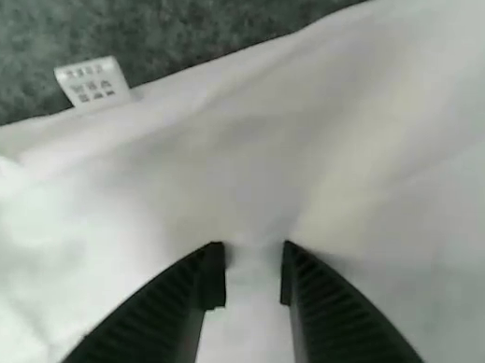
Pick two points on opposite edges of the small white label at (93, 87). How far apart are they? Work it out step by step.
Real span: about 1.3 cm
Edge pixels: (87, 60), (98, 109)
Span in pixels = sqrt((98 - 87)^2 + (109 - 60)^2) = 50 px
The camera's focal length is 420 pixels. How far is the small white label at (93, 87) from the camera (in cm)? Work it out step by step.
Depth = focal length * real span / span in pixels = 420 * 1.3 / 50 = 10.9 cm
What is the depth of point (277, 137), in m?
0.122
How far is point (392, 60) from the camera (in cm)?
11.8
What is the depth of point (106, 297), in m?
0.129
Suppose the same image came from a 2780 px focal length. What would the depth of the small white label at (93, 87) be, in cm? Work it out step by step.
Depth = focal length * real span / span in pixels = 2780 * 1.3 / 50 = 72.3 cm
